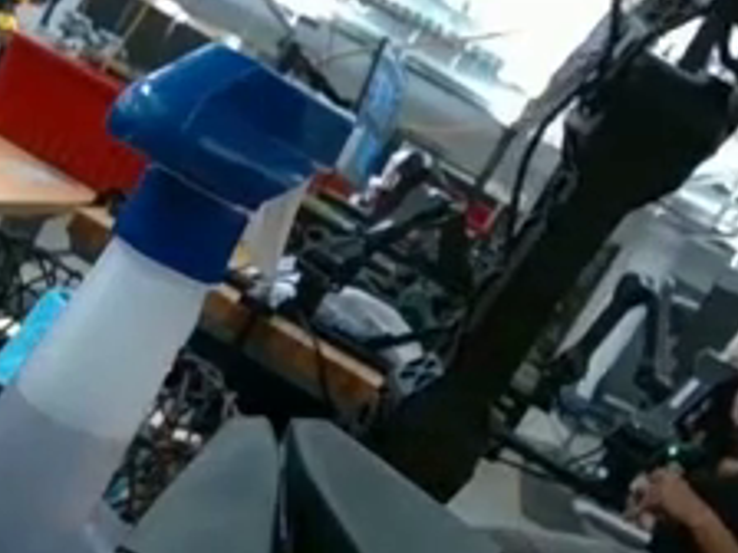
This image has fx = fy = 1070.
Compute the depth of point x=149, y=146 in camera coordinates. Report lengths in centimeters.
About 27.3 cm from the camera.
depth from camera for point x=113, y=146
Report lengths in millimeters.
Around 2128 mm.
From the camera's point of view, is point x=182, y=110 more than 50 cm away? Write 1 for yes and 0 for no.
0
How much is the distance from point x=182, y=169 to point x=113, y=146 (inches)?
Approximately 75.7 in.
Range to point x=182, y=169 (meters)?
Approximately 0.279 m.
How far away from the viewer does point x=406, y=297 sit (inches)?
I'd say 88.4 in.
